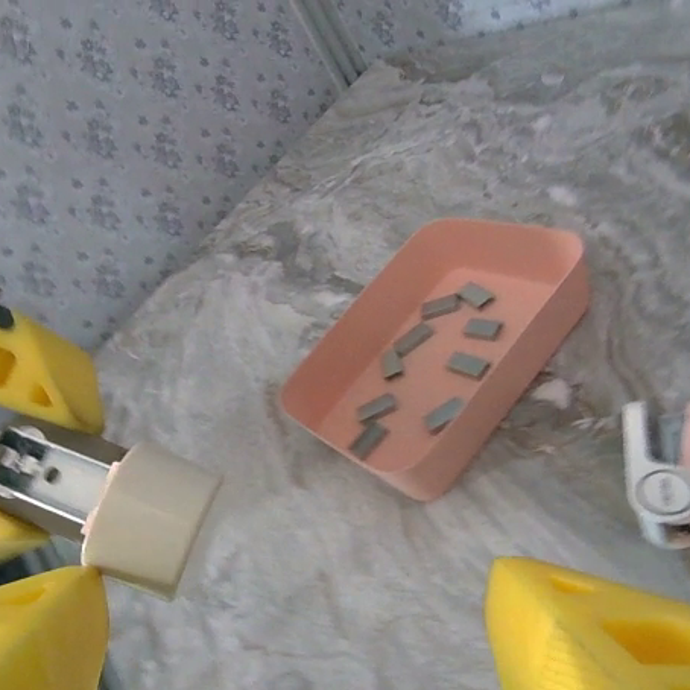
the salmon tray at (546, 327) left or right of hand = right
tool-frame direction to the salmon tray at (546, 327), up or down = down
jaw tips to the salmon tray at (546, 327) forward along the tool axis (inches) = 9.3
